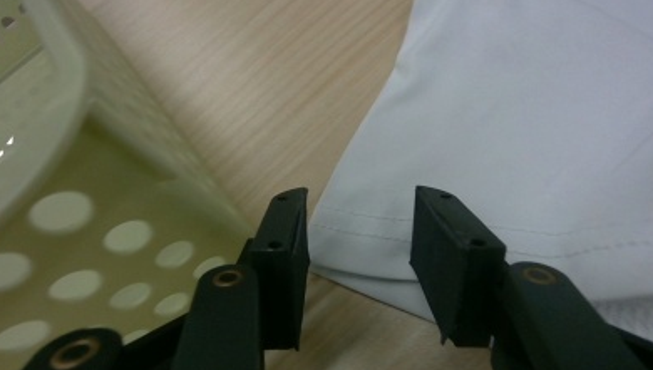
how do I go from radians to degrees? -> Multiply the radians by 180 and divide by pi.
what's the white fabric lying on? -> a light wood-grain surface
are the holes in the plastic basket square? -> No, the holes in the basket are round.
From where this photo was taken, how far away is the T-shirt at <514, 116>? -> ~12.7 cm
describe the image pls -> A black two-finger gripper is over the stitched edge of a white piece of fabric on a wood-grain surface, with a perforated plastic basket at the left.
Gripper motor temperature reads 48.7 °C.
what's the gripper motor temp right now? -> 48.7 °C
